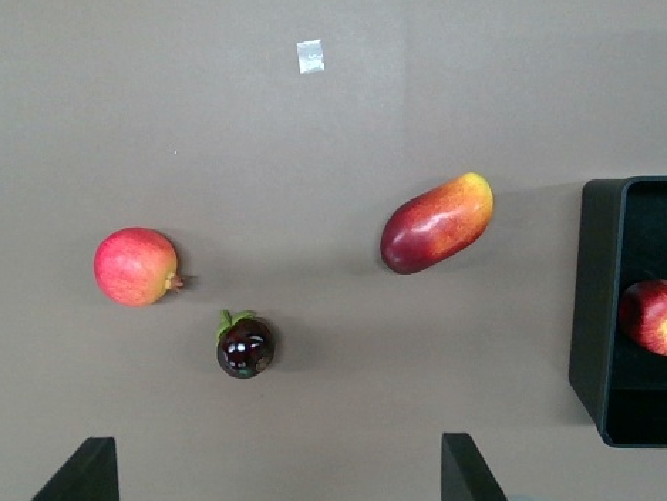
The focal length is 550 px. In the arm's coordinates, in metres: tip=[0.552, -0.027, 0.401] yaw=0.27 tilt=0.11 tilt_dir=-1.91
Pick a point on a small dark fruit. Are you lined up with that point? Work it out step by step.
Small dark fruit: pixel (245, 350)
Where the gripper would land: (333, 228)
Gap right in the image ≈ -0.086 m
Gap up in the image ≈ -0.112 m
Image right, in the arm's axes = (cos(yaw), sin(yaw)) = (cos(0.27), sin(0.27)) = (0.964, 0.267)
Image up, in the arm's axes = (-sin(yaw), cos(yaw)) = (-0.267, 0.964)
Move = gap right × image right + gap up × image up = -0.086 × (0.964, 0.267) + (-0.112) × (-0.267, 0.964) = (-0.053, -0.131) m
Target = tip + move = (0.552, -0.027) + (-0.053, -0.131) = (0.499, -0.158) m
Distance to move = √((-0.053)² + (-0.131)²) = 0.141 m
Lined up (within 0.02 m)? 0.141 ≥ 0.02, so no
